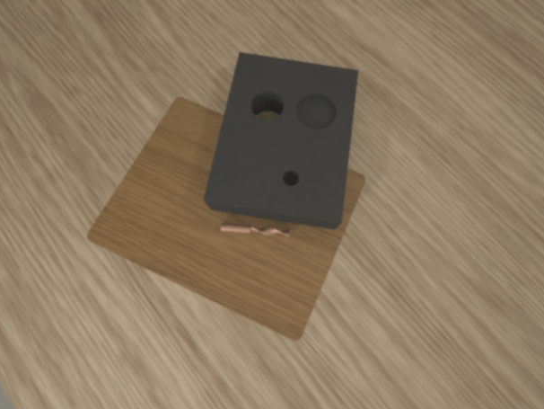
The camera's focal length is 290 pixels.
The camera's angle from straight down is 17 degrees.
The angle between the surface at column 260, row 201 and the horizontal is 0 degrees.
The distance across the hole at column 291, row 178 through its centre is 2.0 cm.
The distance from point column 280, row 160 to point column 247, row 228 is 9.3 cm.
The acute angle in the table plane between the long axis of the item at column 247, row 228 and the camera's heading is 82 degrees.
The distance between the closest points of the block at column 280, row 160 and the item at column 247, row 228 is 0.9 cm.
